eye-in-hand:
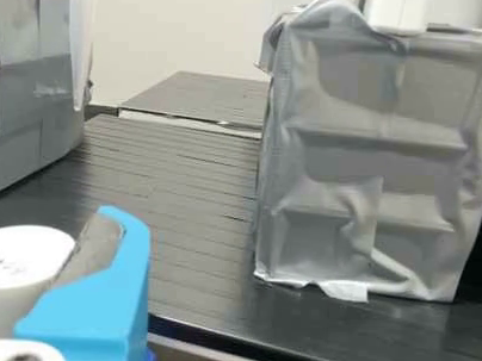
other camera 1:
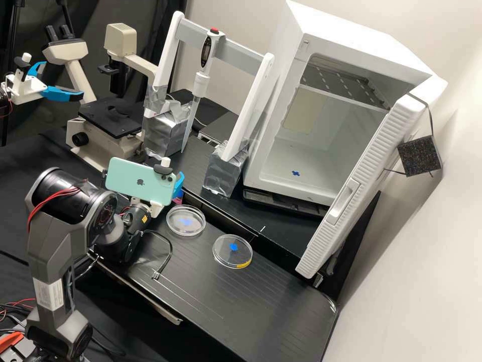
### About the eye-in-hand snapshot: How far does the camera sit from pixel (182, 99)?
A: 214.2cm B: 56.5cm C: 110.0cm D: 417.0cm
B

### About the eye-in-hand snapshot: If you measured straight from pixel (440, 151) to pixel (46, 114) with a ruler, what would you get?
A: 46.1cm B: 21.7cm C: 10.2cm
B

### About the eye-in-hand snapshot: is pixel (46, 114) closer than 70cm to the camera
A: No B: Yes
B

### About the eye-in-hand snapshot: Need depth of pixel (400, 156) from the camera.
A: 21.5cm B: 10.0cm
A

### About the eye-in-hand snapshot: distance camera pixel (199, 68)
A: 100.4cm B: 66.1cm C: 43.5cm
A

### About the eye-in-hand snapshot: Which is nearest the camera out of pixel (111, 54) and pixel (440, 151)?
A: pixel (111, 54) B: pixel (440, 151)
B

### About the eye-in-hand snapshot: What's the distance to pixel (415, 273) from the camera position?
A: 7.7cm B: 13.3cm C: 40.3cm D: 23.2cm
D

